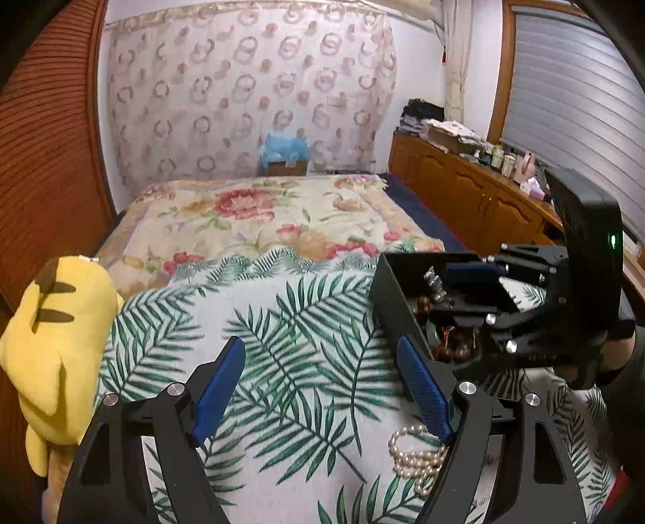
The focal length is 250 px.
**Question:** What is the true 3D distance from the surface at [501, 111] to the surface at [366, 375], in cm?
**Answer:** 214.8 centimetres

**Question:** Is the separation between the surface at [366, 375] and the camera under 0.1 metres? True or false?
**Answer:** False

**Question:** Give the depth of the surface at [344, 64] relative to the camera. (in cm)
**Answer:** 141.7 centimetres

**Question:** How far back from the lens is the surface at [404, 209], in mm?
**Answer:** 1113 millimetres

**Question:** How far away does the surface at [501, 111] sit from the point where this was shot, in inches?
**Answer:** 47.8 inches

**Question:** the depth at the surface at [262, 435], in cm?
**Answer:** 14.9 centimetres

